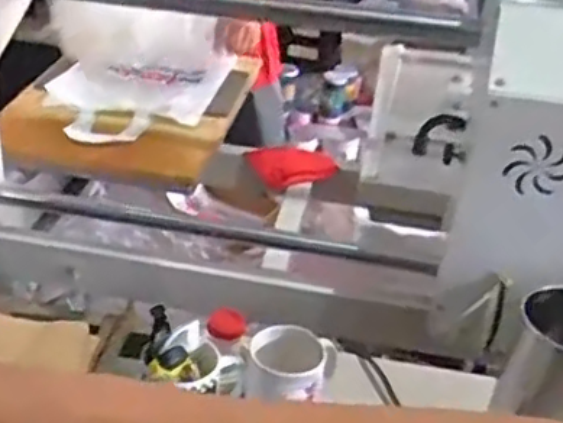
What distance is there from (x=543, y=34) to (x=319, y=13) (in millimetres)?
402

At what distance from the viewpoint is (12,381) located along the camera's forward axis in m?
0.28

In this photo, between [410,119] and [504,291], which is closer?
[504,291]

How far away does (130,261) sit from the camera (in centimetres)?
122.3

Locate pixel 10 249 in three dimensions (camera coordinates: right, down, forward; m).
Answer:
(-0.420, 0.059, 1.221)

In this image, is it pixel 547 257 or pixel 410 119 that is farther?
pixel 410 119

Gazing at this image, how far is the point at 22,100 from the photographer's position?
57.92 inches

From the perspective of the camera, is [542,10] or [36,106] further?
[36,106]

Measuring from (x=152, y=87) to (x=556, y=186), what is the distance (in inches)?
32.02

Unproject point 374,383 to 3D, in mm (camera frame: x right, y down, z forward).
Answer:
(108, 201, 942)

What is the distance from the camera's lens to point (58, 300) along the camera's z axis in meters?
1.22

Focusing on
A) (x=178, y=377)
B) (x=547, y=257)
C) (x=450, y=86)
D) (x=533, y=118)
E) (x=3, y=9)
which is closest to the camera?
(x=178, y=377)

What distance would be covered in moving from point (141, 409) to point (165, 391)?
15mm

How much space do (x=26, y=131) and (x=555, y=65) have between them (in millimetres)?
899

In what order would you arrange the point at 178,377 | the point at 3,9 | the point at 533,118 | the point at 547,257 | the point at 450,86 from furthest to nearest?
the point at 450,86
the point at 3,9
the point at 547,257
the point at 533,118
the point at 178,377

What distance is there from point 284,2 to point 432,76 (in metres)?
0.36

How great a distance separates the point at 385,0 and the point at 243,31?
1.421ft

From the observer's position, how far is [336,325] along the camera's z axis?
129.1 cm

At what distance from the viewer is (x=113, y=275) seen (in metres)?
1.22

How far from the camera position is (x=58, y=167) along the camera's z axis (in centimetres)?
142.0

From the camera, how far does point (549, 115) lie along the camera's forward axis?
0.95m

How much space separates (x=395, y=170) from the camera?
4.592 feet

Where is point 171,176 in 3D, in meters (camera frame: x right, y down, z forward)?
(-0.192, -0.061, 1.405)
